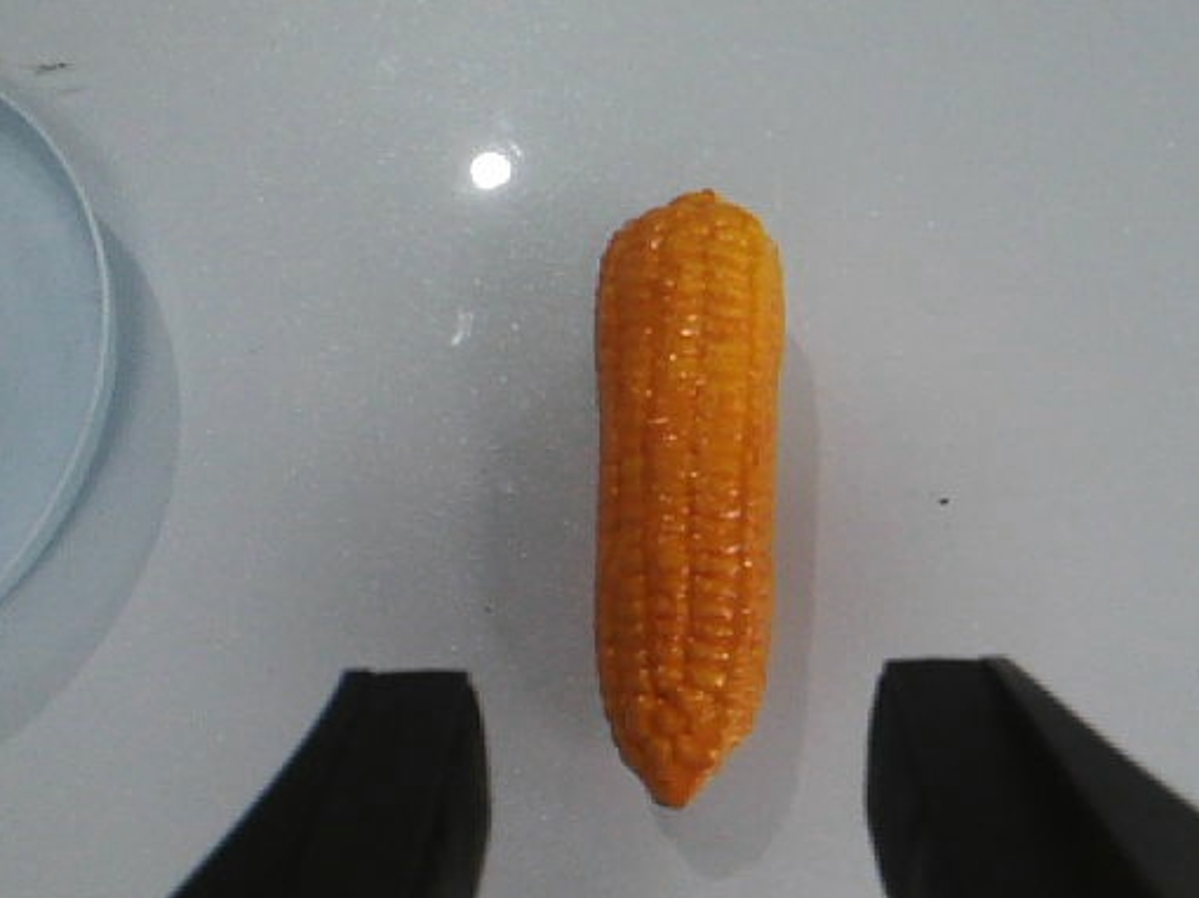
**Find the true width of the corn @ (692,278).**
It's about 3.8 centimetres across.

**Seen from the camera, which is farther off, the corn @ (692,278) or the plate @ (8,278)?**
The plate is more distant.

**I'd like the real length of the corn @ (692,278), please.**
It comes to about 13.4 centimetres.

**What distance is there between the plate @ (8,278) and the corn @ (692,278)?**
~19.2 centimetres

